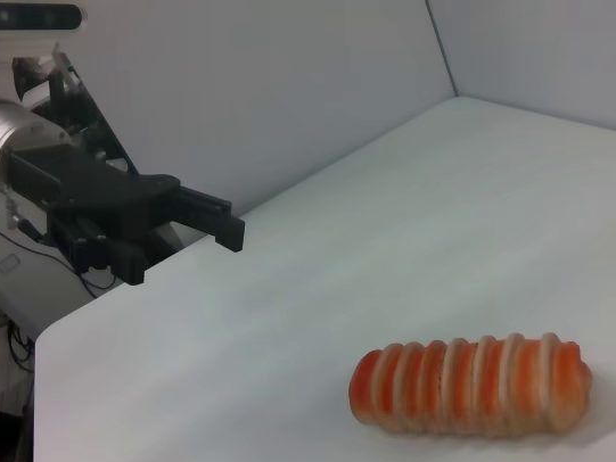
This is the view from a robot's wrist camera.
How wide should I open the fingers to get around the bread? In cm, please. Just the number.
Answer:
5.6
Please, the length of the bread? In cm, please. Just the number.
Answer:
14.5
